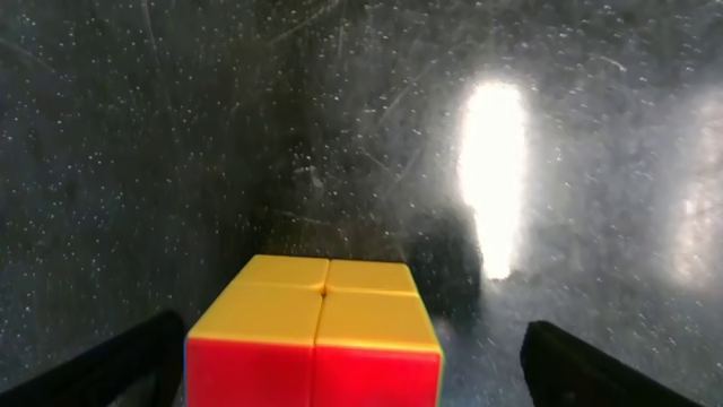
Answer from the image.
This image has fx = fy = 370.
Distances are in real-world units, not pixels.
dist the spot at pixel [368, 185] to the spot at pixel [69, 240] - 9.6 cm
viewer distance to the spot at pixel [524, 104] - 11.0 cm
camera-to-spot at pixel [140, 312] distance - 11.9 cm
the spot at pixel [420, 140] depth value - 11.1 cm
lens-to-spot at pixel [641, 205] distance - 11.4 cm
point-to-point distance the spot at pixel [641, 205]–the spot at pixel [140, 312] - 16.2 cm
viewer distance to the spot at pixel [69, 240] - 11.6 cm
